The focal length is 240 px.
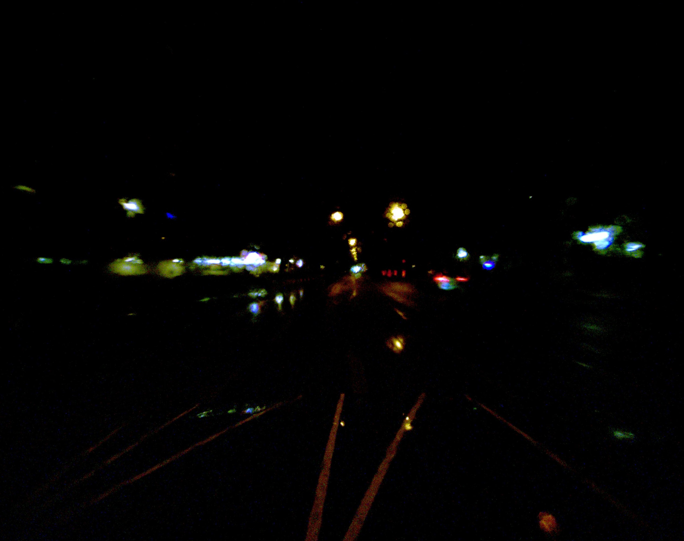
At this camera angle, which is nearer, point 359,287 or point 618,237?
point 359,287

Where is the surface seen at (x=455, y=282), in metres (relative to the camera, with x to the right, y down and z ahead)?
(6.68, 0.57, 14.28)

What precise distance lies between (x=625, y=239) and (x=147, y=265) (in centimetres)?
6212

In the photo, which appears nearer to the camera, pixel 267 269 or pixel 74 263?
pixel 74 263

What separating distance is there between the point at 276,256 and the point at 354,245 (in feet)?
98.7

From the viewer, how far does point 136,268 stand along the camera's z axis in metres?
28.0

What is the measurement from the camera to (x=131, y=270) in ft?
90.4

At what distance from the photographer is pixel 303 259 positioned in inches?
1555

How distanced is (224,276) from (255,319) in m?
25.1

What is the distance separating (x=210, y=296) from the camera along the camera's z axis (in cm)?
1699

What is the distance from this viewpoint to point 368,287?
24.9 m

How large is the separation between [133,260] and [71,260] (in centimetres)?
509

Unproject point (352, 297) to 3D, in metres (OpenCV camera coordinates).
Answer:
(0.62, 1.58, 15.53)

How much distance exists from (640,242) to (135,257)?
62.2 meters

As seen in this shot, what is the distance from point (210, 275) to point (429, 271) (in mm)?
39168

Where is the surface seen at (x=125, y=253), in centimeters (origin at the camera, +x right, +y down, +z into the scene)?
(-2453, -220, 2707)

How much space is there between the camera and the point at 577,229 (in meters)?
34.2

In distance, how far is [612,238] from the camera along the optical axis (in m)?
32.8

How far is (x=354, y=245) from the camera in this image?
6355 centimetres

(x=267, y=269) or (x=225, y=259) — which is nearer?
(x=225, y=259)

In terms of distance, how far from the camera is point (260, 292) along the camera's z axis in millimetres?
18446
